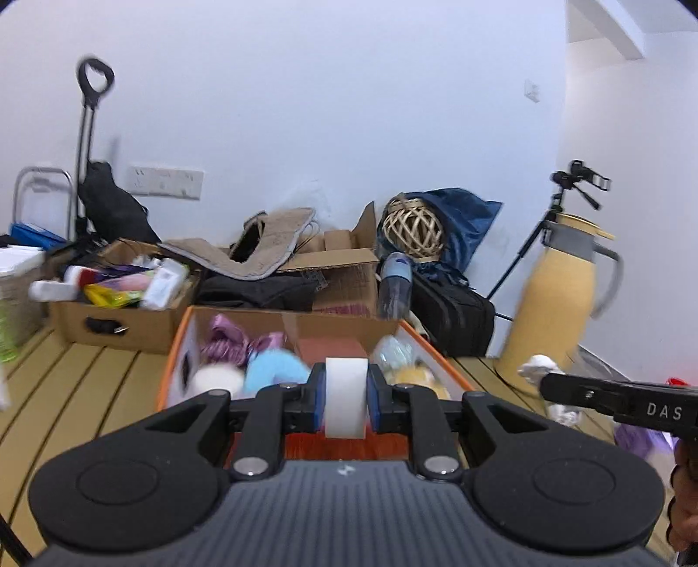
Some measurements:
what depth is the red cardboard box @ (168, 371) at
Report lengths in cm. Maybe 26.9 cm.
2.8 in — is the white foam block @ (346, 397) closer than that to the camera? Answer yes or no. no
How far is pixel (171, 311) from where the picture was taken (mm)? It's about 391 mm away.
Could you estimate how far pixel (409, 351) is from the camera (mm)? 459 mm, roughly.
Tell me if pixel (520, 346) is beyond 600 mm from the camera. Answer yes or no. no
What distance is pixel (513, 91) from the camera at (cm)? About 101.3 cm.
